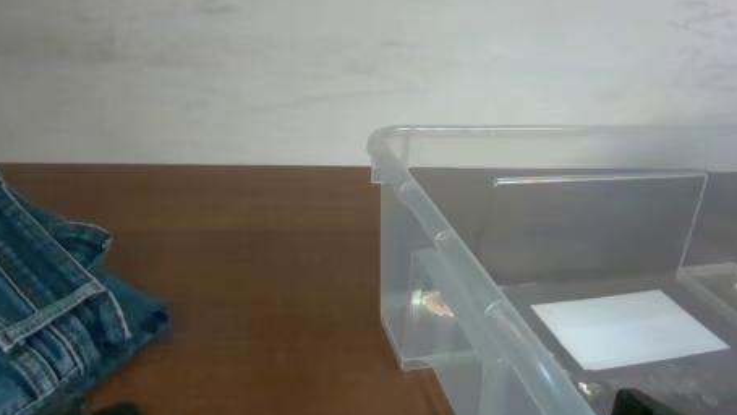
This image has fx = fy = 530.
### Which is the more distant of the spot at (289, 75) and the spot at (400, 240)?
The spot at (289, 75) is further away.

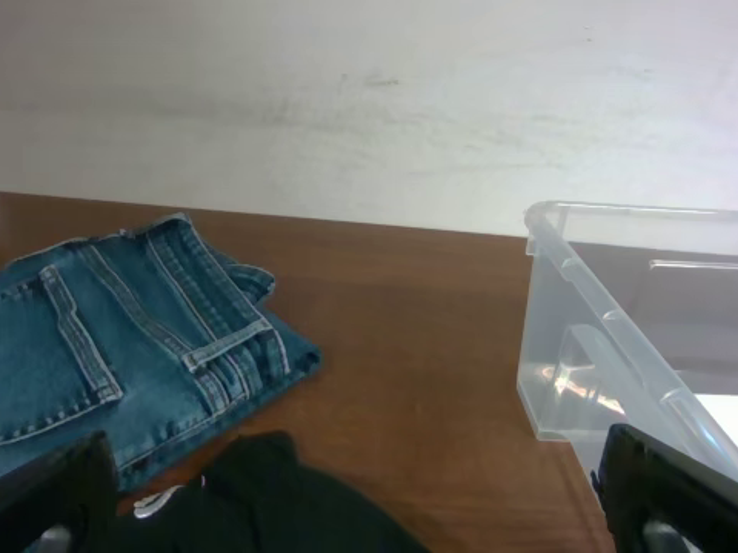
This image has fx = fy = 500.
### Which is the more distant of the spot at (698, 301) and the spot at (231, 507)?
The spot at (698, 301) is further away.

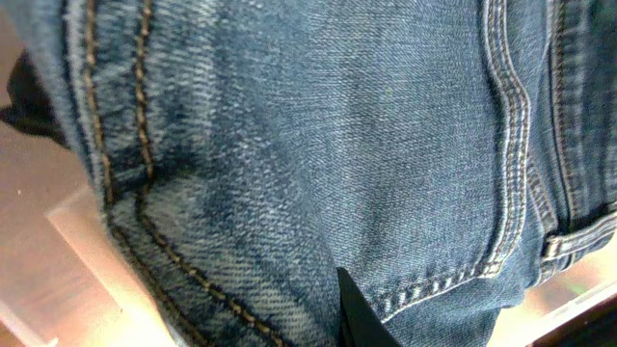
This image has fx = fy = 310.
### Which is the more distant of the spot at (21, 325) and the spot at (593, 329)?
The spot at (593, 329) is further away.

